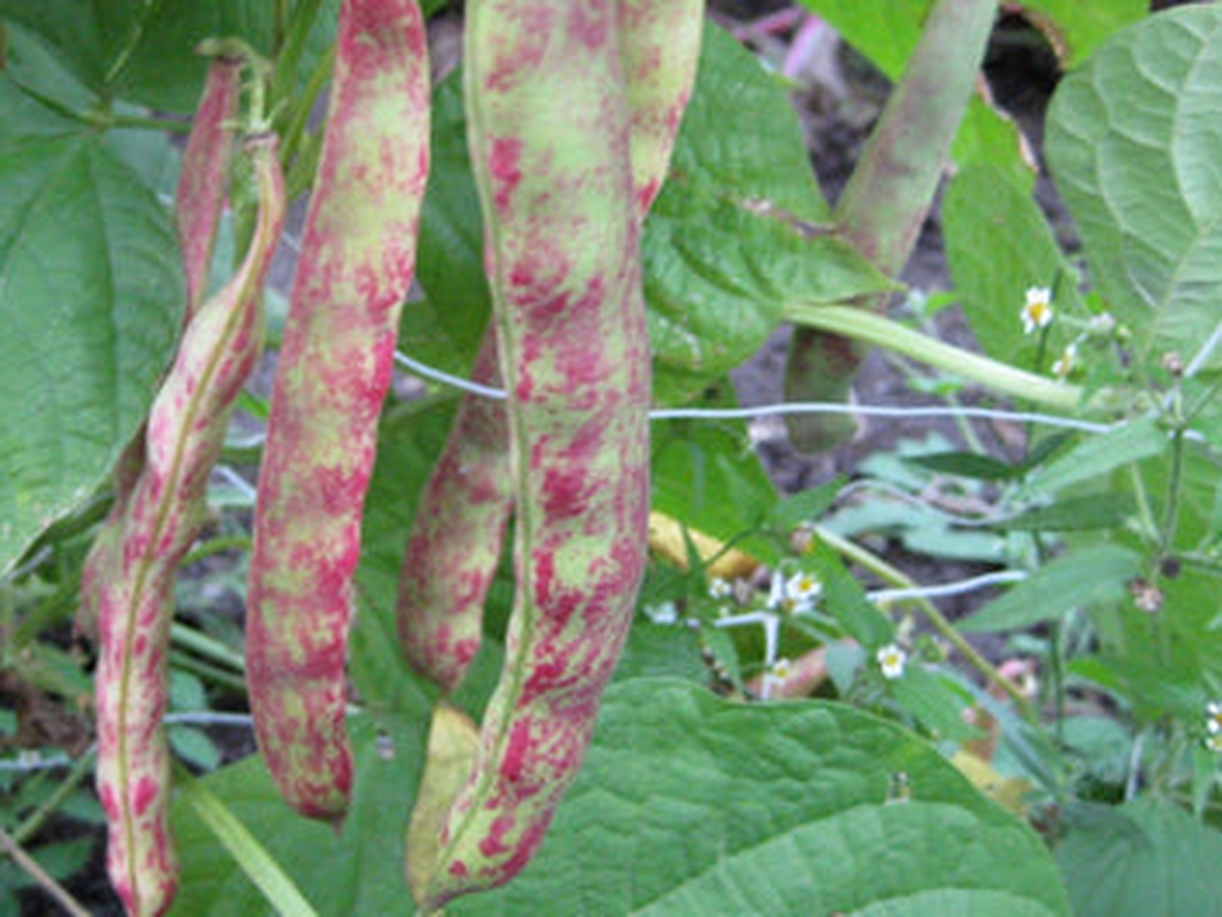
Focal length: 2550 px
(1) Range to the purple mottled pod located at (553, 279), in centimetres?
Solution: 28 cm
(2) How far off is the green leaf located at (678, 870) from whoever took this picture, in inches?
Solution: 14 in
